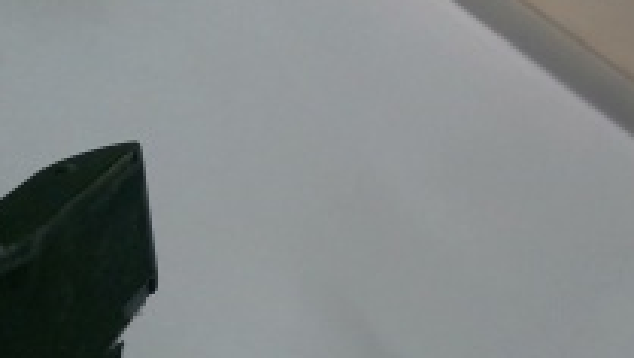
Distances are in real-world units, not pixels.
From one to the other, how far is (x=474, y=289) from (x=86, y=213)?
0.159 metres

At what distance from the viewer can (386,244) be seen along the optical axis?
0.744 ft

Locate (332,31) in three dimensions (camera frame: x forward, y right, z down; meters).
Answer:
(0.289, 0.007, -0.065)

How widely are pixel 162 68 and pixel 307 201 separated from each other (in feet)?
0.313

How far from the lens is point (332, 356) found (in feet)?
0.683

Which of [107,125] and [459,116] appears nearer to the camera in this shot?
[459,116]

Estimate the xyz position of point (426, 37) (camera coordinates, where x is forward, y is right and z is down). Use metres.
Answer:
(0.280, 0.048, -0.061)

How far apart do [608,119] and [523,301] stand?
0.085m

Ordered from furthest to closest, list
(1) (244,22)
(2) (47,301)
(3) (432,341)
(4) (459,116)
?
(1) (244,22)
(4) (459,116)
(3) (432,341)
(2) (47,301)

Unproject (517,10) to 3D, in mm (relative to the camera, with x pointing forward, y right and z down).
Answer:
(282, 90, -75)

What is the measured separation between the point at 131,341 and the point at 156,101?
0.100 meters

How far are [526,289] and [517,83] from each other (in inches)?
3.56

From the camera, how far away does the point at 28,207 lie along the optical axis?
74 mm

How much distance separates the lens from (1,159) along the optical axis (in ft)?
0.885

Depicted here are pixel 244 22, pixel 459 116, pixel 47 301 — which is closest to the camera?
pixel 47 301

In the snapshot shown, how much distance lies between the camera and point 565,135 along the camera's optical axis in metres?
0.240

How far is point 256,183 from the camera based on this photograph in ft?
0.818

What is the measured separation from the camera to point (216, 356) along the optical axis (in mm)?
215

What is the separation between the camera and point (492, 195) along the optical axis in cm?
23.0

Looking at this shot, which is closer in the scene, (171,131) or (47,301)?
(47,301)

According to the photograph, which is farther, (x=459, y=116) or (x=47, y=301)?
(x=459, y=116)

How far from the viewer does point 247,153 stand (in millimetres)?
258

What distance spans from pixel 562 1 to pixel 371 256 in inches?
4.99
